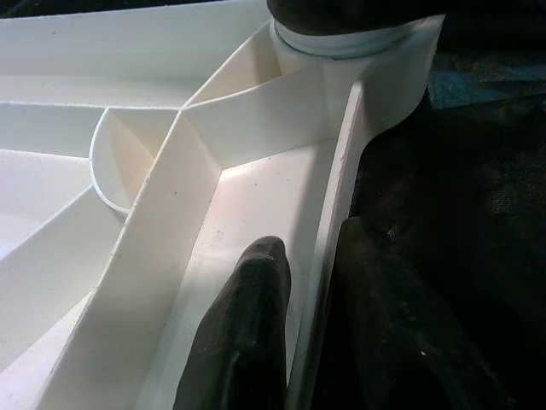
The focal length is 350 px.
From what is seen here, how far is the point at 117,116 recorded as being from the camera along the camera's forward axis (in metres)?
0.14

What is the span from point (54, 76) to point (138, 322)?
18.7cm

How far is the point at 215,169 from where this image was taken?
5.53 inches

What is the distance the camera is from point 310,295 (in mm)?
77

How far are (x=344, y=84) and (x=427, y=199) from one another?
0.145ft

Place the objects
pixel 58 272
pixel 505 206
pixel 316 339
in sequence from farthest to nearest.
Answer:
pixel 58 272, pixel 505 206, pixel 316 339

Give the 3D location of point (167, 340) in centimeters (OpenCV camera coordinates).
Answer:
(-3.7, 4.6, 11.7)

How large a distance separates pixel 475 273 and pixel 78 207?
13.2 cm

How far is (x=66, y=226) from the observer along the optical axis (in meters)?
0.13

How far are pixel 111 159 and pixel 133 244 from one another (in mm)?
45

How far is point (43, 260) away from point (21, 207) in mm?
61

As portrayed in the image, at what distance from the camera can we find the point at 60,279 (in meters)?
0.13

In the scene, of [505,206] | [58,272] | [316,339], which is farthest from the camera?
[58,272]

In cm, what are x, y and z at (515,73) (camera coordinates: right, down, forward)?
(8.3, -4.5, 12.0)

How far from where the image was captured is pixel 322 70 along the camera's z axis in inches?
4.19

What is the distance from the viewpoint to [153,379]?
0.11m

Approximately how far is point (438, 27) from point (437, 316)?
0.08 metres

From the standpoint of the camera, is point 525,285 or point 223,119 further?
point 223,119

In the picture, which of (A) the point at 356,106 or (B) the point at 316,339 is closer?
(B) the point at 316,339

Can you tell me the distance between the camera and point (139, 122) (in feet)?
0.45

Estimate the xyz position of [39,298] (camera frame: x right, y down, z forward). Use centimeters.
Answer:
(-8.3, 3.3, 12.1)

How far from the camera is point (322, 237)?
84 mm

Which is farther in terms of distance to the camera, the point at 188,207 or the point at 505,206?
the point at 188,207
